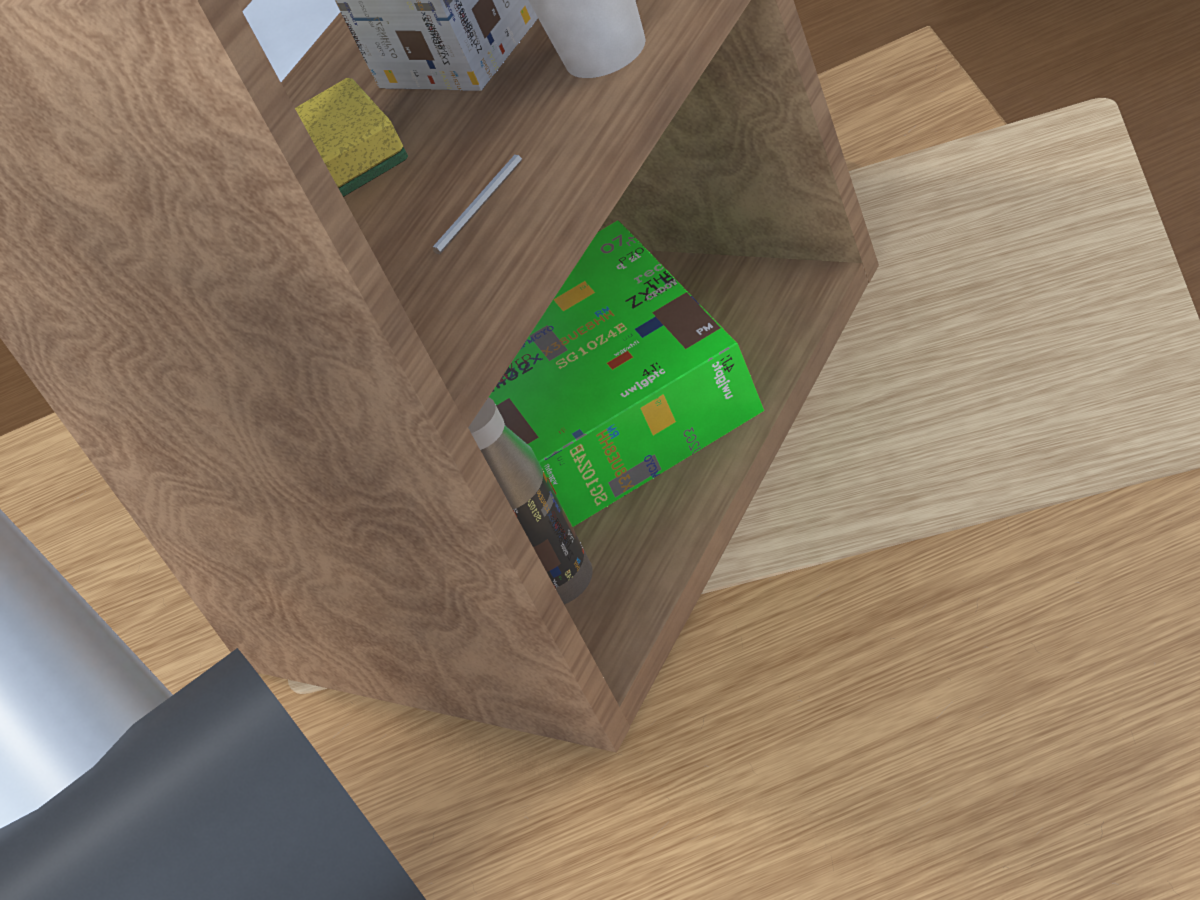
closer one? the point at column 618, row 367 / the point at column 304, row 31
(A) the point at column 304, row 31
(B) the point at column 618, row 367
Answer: (B)
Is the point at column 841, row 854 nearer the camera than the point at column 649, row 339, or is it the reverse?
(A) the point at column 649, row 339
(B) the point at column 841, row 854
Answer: (B)
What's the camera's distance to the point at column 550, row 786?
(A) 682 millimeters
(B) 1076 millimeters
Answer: (B)
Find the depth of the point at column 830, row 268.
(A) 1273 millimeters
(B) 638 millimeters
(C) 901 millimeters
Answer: (A)
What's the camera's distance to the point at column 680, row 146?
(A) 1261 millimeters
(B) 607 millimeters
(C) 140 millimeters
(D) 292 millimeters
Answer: (A)
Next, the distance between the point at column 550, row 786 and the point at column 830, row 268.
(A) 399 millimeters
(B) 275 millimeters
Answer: (A)
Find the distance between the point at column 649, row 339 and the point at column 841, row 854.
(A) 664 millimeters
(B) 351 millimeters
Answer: (B)
